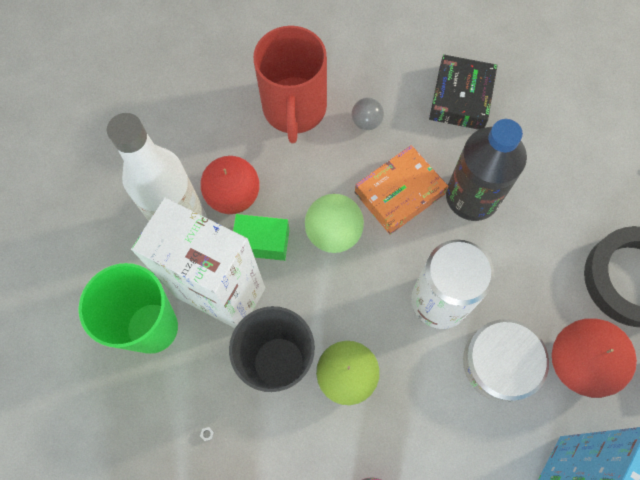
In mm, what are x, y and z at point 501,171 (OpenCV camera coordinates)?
(183, -69, 652)

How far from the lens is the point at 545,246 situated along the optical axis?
0.752 m

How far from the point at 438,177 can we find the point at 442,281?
0.180 meters

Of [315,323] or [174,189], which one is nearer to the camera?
[174,189]

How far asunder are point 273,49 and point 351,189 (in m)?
0.189

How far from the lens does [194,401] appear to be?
70.0 cm

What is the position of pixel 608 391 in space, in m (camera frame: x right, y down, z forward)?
(0.288, 0.151, 0.644)

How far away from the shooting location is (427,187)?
74.9cm

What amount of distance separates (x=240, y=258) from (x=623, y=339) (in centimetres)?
39.0

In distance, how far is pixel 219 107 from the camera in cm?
81.8

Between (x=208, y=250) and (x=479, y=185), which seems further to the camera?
(x=479, y=185)

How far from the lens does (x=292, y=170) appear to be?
2.586 ft

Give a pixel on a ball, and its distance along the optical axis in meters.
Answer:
(367, 113), 0.770 meters

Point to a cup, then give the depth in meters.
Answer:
[271,349], 0.713 meters

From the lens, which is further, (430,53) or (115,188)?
(430,53)

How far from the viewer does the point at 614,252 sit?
0.749m

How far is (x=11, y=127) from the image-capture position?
81.3cm

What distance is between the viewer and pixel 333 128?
80.6 cm

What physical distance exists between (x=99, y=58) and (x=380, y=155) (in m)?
0.390
